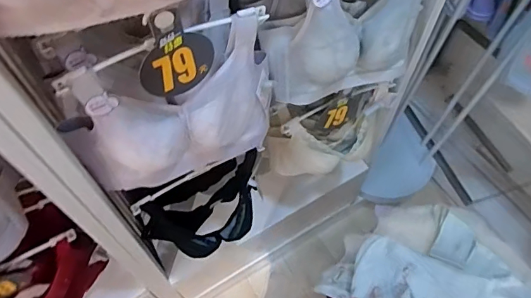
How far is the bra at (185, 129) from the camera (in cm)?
62.6
